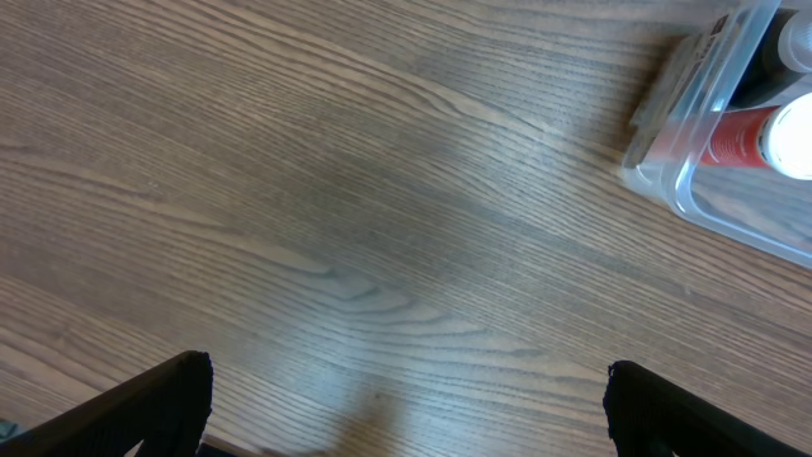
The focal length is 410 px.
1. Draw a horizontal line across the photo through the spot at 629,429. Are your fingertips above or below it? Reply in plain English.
The fingertips appear above the spot at 629,429 in the photo.
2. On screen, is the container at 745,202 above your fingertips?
Yes.
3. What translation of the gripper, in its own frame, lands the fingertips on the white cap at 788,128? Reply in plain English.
15.2 centimeters right, 3.7 centimeters up and 9.3 centimeters forward from the fingertips.
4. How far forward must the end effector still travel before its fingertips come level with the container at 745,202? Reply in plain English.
20.7 centimeters more.
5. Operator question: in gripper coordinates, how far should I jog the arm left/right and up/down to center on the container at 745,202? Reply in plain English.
To center the container at 745,202 on the tool axis, the gripper moves 24.8 centimeters right and 4.1 centimeters down.
